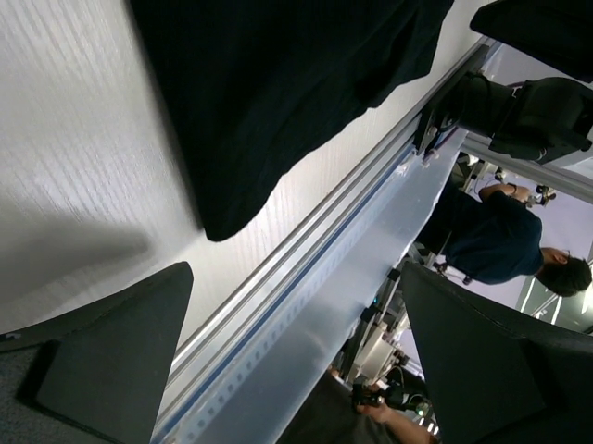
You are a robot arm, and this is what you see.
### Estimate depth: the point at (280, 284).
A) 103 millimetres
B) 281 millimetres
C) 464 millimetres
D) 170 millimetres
B

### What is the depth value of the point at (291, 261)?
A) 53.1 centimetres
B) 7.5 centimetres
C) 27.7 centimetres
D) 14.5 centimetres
C

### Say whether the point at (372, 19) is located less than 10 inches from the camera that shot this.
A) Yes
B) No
A

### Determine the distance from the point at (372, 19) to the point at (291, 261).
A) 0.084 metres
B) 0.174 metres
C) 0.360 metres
B

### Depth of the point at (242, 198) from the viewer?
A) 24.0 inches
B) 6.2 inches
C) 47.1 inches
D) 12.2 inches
B

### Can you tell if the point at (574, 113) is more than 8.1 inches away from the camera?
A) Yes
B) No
A

